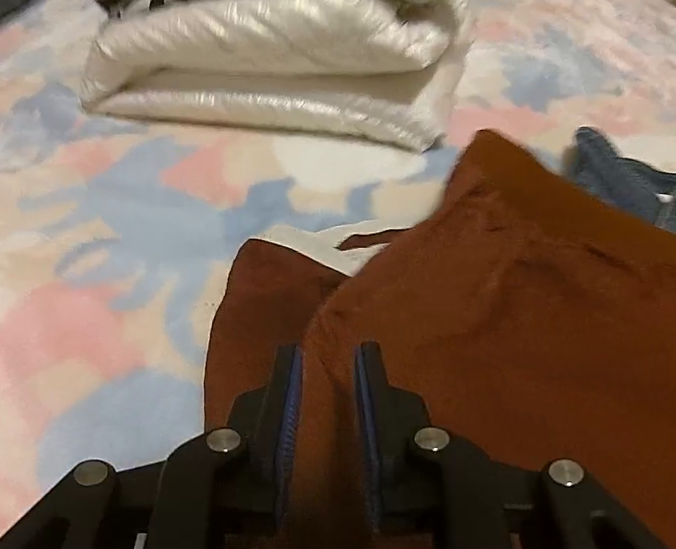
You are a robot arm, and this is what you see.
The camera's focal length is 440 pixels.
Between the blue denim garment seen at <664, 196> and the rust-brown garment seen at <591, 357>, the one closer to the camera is the rust-brown garment.
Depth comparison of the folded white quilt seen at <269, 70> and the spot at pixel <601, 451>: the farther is the folded white quilt seen at <269, 70>.
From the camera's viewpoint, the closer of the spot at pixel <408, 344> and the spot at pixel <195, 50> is the spot at pixel <408, 344>.
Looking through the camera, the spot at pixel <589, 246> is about 20.7 centimetres away.
